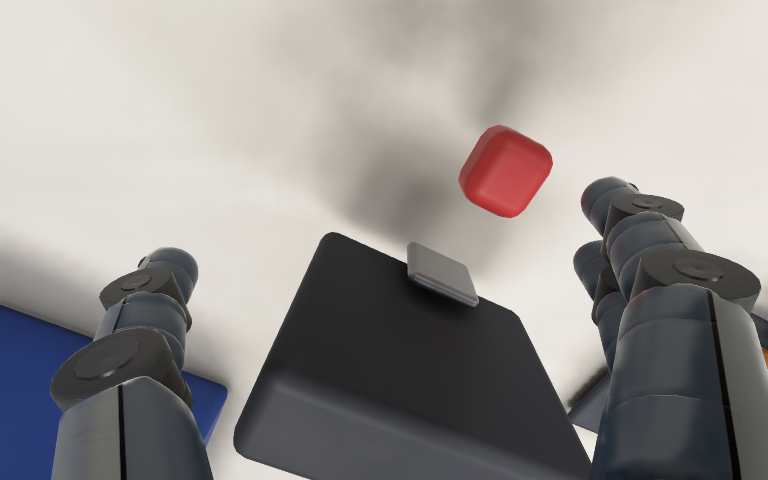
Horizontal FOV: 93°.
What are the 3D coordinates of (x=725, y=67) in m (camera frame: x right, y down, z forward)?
(0.222, -0.112, 0.238)

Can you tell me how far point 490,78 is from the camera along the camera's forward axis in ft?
0.806

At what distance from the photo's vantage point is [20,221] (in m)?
0.302

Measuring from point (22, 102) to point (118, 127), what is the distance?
6.7cm

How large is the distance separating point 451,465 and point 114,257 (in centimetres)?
32.1

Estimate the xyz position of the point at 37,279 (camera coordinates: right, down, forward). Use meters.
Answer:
(-0.309, 0.035, 0.326)

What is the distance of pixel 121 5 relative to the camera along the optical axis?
0.772 feet

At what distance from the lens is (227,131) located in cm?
26.6

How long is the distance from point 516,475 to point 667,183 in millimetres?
248

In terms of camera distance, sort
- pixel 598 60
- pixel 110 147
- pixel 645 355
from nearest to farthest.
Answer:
pixel 645 355, pixel 598 60, pixel 110 147

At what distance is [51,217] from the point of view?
300 mm

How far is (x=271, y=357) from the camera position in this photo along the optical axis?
12.4cm

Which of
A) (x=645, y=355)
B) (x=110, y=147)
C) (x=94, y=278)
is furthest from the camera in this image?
(x=94, y=278)

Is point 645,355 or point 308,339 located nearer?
point 645,355

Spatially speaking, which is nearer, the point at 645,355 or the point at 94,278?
the point at 645,355

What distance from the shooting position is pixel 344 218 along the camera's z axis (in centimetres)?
29.1

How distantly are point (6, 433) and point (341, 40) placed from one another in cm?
36.0

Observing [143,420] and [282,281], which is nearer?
[143,420]

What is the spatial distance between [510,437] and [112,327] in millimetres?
134

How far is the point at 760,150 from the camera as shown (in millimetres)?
259

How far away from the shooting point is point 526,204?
18.1 centimetres

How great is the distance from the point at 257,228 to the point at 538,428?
239 millimetres

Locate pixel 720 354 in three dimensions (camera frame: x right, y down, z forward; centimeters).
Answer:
(4.6, 1.6, 5.0)
